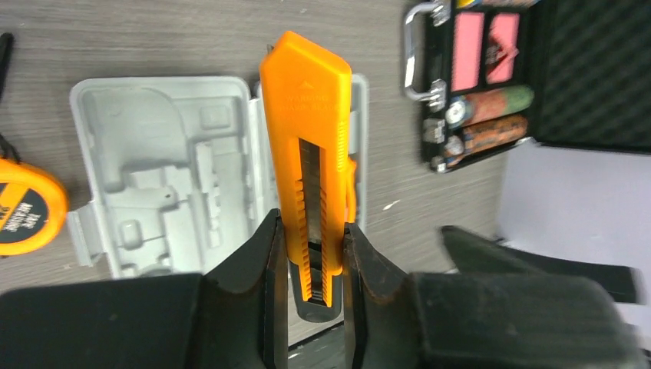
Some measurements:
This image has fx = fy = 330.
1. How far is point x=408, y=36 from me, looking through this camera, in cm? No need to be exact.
Estimated at 37 cm.
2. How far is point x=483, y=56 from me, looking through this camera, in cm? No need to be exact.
Estimated at 44 cm.
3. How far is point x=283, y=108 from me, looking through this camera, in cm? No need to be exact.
Estimated at 8 cm.
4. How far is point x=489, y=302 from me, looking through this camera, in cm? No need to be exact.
Estimated at 3 cm.
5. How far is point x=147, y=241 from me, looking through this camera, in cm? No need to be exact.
Estimated at 27 cm.
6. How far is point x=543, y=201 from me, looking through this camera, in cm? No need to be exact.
Estimated at 61 cm.
